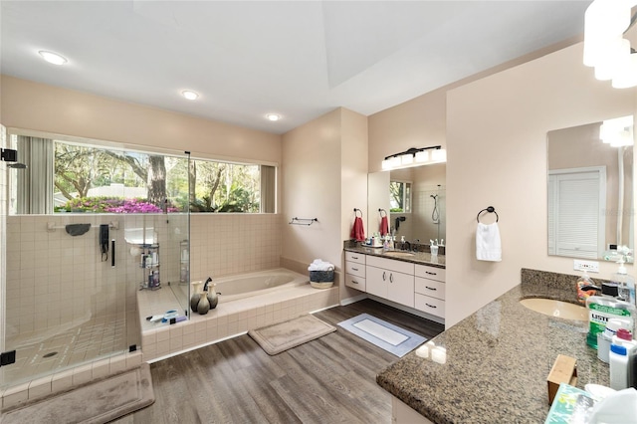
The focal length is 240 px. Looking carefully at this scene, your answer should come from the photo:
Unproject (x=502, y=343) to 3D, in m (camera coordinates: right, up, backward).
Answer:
(0.71, -0.51, -0.94)

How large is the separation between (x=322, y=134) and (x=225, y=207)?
80.6 inches

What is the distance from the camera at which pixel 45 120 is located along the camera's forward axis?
8.89 ft

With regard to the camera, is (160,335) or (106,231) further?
(106,231)

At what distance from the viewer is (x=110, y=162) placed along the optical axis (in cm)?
292

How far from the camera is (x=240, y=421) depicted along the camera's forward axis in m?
1.60

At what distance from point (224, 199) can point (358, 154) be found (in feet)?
7.77

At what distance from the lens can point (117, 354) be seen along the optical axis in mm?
2145

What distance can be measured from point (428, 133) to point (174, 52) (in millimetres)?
2867

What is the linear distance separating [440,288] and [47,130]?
15.1 feet

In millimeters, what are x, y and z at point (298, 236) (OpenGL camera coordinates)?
(-356, -426, -4254)

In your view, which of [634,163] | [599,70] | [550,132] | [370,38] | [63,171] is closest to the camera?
[599,70]

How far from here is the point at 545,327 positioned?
3.51 ft

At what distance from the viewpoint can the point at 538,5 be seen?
5.59 ft

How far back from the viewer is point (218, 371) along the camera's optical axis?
2094mm

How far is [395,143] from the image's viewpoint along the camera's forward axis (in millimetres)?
3428

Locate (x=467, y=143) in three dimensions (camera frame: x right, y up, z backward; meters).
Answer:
(1.27, 0.58, -2.08)

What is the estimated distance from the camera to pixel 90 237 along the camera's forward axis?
2867mm

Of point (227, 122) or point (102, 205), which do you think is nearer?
point (102, 205)

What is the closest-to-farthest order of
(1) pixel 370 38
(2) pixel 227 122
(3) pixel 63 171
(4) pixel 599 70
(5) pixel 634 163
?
(4) pixel 599 70
(5) pixel 634 163
(1) pixel 370 38
(3) pixel 63 171
(2) pixel 227 122

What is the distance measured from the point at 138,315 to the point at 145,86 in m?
2.55

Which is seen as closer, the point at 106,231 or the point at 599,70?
the point at 599,70

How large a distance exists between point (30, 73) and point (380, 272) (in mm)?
4373
